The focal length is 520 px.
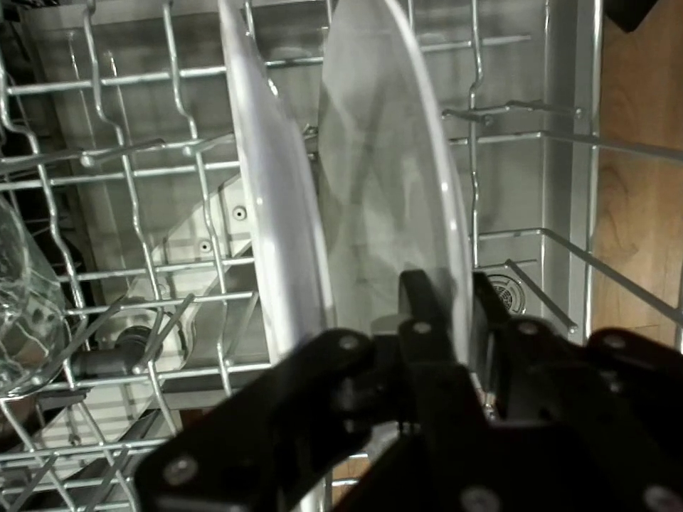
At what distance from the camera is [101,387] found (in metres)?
0.36

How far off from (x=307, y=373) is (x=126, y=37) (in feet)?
2.08

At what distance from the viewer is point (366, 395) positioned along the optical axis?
0.12m

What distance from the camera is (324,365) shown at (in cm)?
11.1

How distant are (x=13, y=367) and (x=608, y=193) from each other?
34.84 inches

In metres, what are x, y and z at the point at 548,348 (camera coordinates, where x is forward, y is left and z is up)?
(0.118, -0.047, -0.021)

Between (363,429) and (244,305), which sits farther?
(244,305)

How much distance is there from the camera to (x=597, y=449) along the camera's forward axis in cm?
8.0

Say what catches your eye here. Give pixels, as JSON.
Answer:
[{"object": "racked plate", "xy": [386, 174]}]

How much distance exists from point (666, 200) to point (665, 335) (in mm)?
267

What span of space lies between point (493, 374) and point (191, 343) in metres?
0.27

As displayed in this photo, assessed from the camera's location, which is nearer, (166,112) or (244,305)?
(244,305)

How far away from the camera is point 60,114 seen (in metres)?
0.65

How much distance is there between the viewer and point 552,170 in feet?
2.12

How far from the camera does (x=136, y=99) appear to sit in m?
0.64

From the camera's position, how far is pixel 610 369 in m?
0.12

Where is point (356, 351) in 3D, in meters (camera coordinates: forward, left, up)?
(0.117, -0.003, -0.022)

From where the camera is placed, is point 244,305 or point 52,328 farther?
point 244,305
